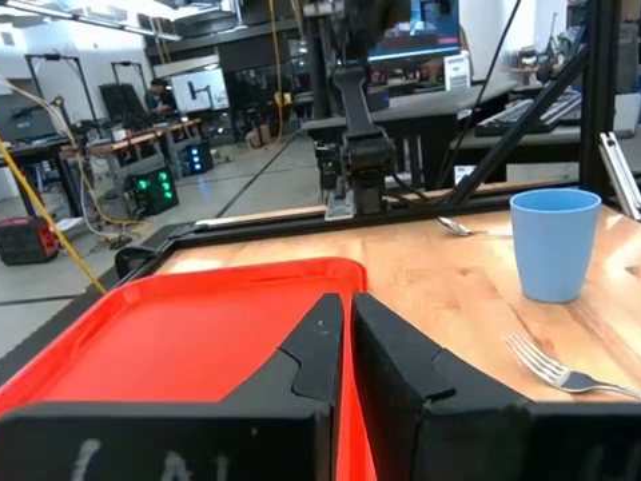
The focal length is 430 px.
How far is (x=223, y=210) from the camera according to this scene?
12.699 ft

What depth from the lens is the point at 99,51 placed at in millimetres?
5376

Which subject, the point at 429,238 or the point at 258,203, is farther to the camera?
the point at 258,203

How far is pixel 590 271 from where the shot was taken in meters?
0.48

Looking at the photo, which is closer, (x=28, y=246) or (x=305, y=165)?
(x=28, y=246)

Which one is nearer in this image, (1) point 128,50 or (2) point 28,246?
(2) point 28,246

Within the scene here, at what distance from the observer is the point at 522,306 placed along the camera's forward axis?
17.34 inches

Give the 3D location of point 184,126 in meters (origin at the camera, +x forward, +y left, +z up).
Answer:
(5.374, 1.703, 1.431)

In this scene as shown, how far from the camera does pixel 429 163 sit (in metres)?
1.05

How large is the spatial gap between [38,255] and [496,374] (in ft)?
13.57

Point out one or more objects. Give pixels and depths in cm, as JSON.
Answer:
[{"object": "cup", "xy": [554, 243], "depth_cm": 41.0}]

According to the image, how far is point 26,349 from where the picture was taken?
230.1 centimetres

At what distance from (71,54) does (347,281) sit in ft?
20.13

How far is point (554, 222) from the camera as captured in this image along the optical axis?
1.318ft

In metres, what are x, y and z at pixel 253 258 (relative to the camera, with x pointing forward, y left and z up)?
(0.685, 0.108, -0.029)

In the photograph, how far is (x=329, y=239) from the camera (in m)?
0.71

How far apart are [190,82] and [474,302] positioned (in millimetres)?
5727

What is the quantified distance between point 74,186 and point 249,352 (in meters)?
4.60
